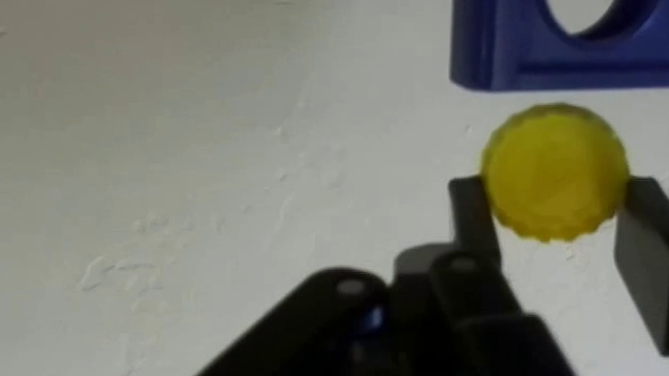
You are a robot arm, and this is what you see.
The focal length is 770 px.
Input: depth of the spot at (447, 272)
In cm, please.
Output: roughly 12.3 centimetres
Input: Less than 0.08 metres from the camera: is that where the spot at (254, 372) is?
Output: no
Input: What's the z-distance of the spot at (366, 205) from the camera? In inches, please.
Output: roughly 12.2 inches
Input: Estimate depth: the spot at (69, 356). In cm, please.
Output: roughly 28.3 centimetres
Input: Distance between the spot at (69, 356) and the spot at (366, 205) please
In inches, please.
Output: roughly 4.7 inches
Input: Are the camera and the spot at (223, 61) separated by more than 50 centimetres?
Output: no
